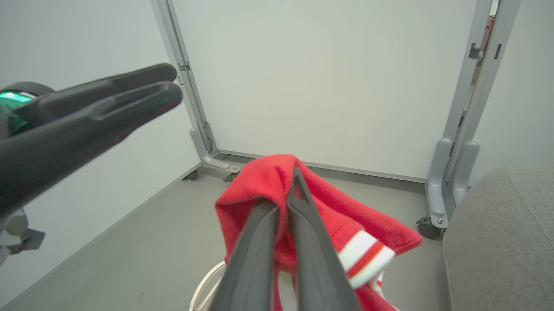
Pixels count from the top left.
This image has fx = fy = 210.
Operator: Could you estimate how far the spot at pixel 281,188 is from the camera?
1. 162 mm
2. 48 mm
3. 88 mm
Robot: 3.
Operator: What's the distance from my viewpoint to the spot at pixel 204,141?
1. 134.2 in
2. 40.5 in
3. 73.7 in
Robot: 2.
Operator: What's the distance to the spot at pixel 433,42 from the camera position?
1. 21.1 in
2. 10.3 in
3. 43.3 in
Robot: 1.
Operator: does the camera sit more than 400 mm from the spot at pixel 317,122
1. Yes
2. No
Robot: 1.
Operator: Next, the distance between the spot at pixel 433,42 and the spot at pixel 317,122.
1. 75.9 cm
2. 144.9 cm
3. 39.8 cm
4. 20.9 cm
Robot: 3.
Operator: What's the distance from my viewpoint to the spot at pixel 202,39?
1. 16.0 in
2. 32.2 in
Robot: 2.
